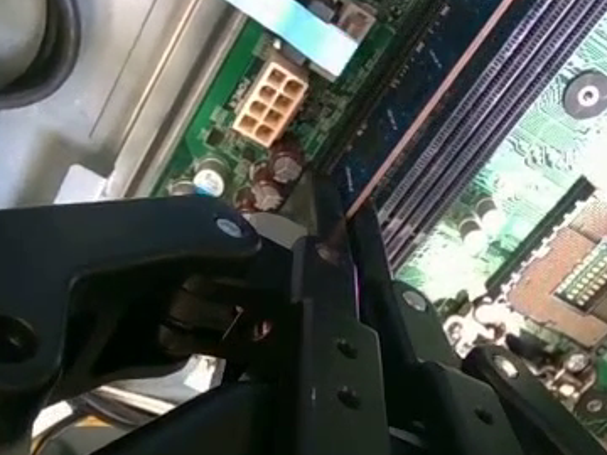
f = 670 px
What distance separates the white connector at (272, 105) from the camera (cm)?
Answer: 15.1 centimeters
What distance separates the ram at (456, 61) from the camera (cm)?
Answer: 13.3 centimeters
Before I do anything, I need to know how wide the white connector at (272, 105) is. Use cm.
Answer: 1.2 centimeters
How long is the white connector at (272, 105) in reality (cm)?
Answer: 2.0 centimeters
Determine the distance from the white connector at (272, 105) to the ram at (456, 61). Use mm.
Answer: 42 millimeters
